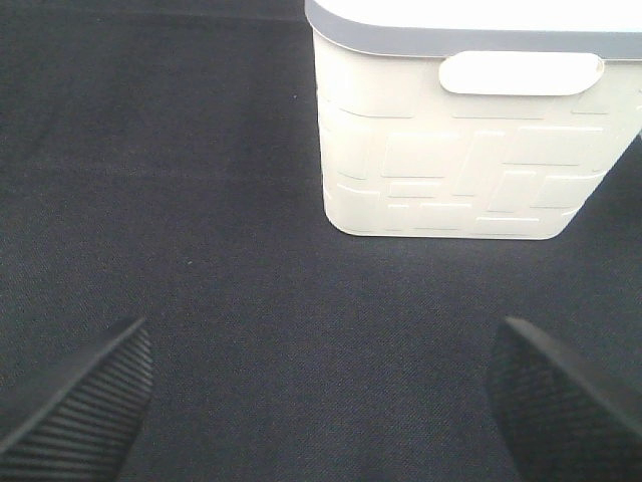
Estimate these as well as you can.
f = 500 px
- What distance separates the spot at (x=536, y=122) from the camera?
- That's 28 cm.
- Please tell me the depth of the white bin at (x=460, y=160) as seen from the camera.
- I'd estimate 31 cm.
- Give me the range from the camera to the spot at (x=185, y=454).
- I'd say 30 cm.
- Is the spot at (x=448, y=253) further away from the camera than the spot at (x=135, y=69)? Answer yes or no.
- no
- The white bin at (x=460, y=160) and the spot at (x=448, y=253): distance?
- I'd say 11 cm.
